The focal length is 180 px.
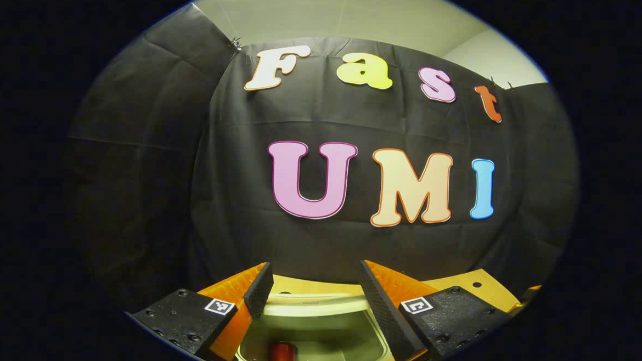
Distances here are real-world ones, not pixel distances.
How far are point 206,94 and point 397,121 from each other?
30.68 inches

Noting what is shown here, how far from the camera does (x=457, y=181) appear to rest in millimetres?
545

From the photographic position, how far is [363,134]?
0.57m

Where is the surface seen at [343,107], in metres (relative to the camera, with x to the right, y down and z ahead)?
(0.080, -0.296, 0.577)

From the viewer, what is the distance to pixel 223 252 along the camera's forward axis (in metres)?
0.67

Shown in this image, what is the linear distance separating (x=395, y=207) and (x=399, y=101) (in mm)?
457

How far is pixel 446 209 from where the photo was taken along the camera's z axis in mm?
552

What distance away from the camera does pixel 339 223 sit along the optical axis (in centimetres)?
60.3

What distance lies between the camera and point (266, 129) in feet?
1.99

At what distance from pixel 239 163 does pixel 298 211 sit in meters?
0.32

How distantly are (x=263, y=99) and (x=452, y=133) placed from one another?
779 mm

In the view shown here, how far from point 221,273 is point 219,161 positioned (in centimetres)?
63.6

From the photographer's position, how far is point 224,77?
59.2 cm

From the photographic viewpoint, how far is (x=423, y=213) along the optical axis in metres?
0.56

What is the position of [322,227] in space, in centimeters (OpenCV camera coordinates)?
(0.5, 19.5, 61.3)

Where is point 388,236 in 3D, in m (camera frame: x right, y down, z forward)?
(0.250, 0.235, 0.587)

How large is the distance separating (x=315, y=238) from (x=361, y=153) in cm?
38.3

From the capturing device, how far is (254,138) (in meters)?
0.62
